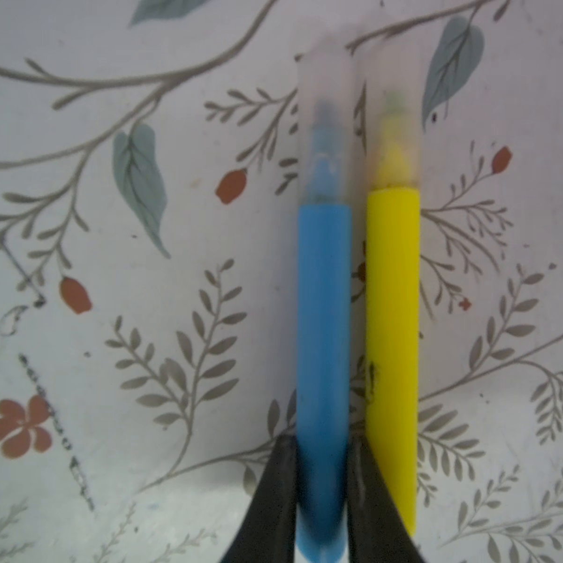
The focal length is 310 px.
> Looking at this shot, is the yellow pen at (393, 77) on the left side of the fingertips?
no
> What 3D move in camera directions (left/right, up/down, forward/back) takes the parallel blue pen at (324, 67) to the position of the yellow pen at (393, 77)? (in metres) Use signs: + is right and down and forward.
(0.020, 0.001, 0.003)
